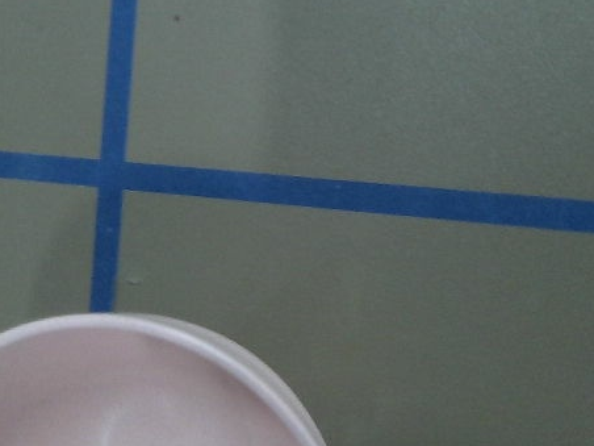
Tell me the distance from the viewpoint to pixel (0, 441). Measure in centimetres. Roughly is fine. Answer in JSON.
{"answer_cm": 18}
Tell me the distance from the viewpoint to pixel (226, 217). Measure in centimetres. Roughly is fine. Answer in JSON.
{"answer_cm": 22}
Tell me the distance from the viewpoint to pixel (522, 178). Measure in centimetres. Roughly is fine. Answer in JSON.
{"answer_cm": 20}
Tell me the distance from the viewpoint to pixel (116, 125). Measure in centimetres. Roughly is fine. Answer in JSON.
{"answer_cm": 22}
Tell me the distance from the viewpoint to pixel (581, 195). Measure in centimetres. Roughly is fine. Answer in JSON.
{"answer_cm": 19}
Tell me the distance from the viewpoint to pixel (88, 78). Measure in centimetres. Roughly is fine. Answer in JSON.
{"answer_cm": 22}
